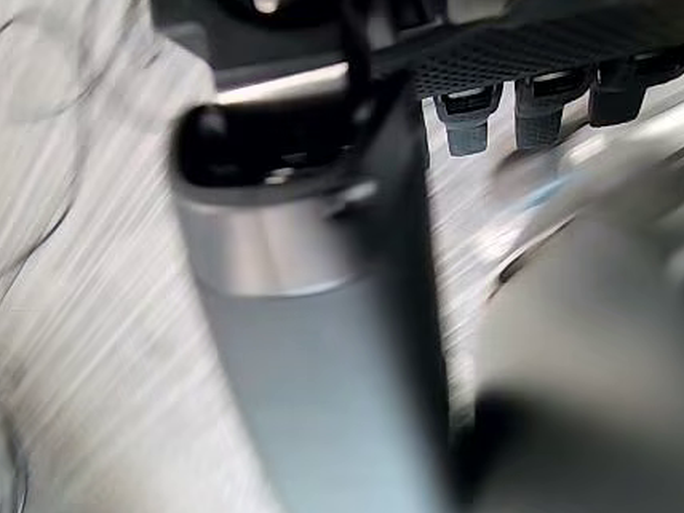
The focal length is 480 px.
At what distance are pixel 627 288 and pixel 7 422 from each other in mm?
999

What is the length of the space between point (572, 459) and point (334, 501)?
77mm

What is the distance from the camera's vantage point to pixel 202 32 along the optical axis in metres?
0.049

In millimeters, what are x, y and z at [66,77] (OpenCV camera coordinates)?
(-377, -245, 664)

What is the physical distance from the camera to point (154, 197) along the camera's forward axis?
700mm

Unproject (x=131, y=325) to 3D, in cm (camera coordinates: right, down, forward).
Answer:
(-33.8, 11.1, 76.4)

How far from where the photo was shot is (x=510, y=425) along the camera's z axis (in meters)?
0.121

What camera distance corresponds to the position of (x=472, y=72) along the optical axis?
0.212 feet

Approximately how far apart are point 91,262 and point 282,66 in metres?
0.790

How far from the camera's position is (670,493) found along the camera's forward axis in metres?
0.104

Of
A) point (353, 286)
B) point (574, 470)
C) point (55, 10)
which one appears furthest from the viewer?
point (55, 10)

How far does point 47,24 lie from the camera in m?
0.647

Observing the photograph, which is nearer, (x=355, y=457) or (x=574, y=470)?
(x=355, y=457)

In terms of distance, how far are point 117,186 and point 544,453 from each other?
2.334 feet

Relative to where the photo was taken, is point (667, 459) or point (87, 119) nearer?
point (667, 459)

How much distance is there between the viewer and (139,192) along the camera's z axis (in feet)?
2.300

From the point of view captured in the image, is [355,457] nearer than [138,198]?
Yes

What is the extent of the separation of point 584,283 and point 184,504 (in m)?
0.868

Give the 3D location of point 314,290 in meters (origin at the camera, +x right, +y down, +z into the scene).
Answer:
(-0.003, 0.003, 0.047)

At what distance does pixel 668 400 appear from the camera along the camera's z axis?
0.431ft

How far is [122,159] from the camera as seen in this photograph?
68.9cm

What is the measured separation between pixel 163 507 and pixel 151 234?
518mm

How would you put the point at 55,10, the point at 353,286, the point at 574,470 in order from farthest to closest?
the point at 55,10, the point at 574,470, the point at 353,286
